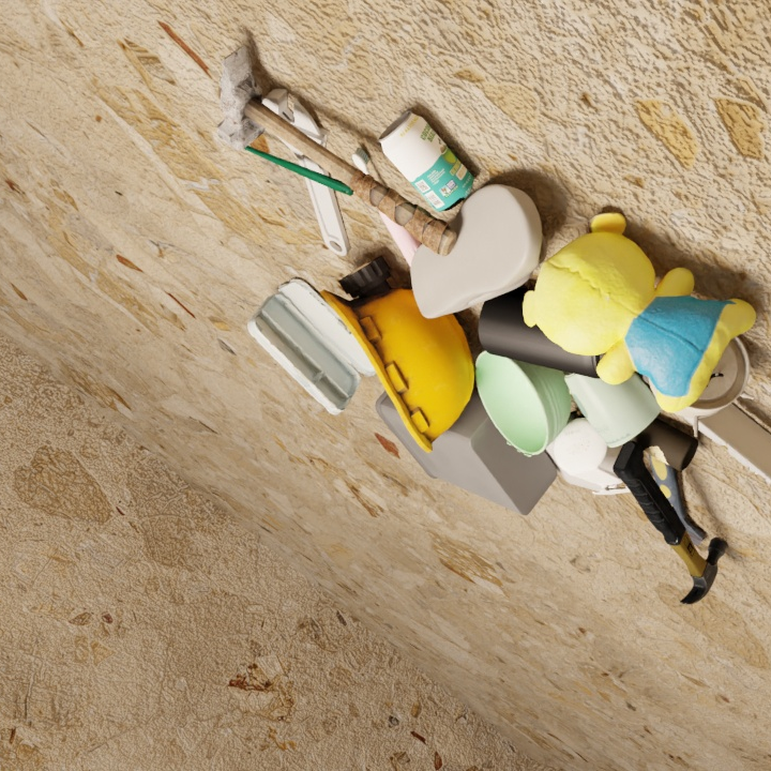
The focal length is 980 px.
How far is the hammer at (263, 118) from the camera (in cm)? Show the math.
Opposite edges: (225, 58), (448, 254)
Real size parallel to the image plane ≈ 32.7 cm
Size in pixels = √((448 − 225)² + (254 − 58)²) = 297 px
Depth = focal length × real size / size in pixels = 980 × 32.7 / 297 = 107.9 cm
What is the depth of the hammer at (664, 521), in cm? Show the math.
Opposite edges: (629, 442), (707, 593)
Real size parallel to the image plane ≈ 23.0 cm
Size in pixels = √((707 − 629)² + (593 − 442)²) = 170 px
Depth = focal length × real size / size in pixels = 980 × 23.0 / 170 = 132.6 cm
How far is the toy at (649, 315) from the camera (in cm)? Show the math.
Opposite edges: (540, 266), (710, 383)
Real size parallel to the image plane ≈ 20.7 cm
Size in pixels = √((710 − 540)² + (383 − 266)²) = 206 px
Depth = focal length × real size / size in pixels = 980 × 20.7 / 206 = 98.5 cm
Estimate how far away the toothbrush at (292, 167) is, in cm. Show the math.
Opposite edges: (246, 146), (353, 192)
Real size parallel to the image plane ≈ 13.9 cm
Size in pixels = √((353 − 246)² + (192 − 146)²) = 116 px
Depth = focal length × real size / size in pixels = 980 × 13.9 / 116 = 117.4 cm
